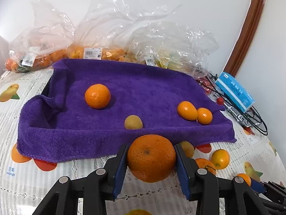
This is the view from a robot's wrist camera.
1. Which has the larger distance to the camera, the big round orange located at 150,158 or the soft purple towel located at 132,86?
soft purple towel
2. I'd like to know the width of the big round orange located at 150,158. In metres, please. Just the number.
0.040
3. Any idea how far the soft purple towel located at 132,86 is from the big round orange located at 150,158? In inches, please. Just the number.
8.0
